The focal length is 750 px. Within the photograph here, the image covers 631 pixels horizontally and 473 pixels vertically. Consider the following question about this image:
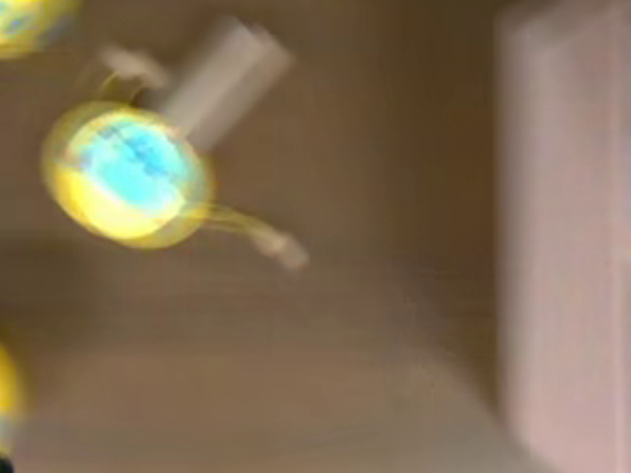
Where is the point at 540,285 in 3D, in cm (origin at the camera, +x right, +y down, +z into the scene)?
(9.7, 2.1, 31.5)

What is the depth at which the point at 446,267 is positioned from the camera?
1.068 feet

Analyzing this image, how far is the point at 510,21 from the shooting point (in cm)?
33.1

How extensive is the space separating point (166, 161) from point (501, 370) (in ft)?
0.56

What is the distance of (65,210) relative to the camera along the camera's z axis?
1.019ft

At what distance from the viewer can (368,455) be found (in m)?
0.32

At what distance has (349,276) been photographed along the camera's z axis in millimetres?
321

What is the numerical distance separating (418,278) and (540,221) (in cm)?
5.9

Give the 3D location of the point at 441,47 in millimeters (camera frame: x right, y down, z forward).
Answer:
(57, -84, 327)

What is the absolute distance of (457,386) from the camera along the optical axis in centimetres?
32.5

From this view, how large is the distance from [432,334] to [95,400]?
0.14 m

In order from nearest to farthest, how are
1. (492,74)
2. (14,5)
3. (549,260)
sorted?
(14,5) → (549,260) → (492,74)

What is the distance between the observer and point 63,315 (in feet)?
1.02

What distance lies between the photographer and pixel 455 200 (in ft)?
1.07

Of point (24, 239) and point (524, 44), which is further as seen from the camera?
point (524, 44)

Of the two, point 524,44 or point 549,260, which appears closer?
point 549,260

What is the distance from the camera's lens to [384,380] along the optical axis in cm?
32.2

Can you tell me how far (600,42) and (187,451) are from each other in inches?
9.10

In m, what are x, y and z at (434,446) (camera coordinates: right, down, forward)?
(0.053, 0.092, 0.323)

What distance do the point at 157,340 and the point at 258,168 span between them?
82 millimetres

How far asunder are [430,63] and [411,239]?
0.08 metres

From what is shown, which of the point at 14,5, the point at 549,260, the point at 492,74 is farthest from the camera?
the point at 492,74
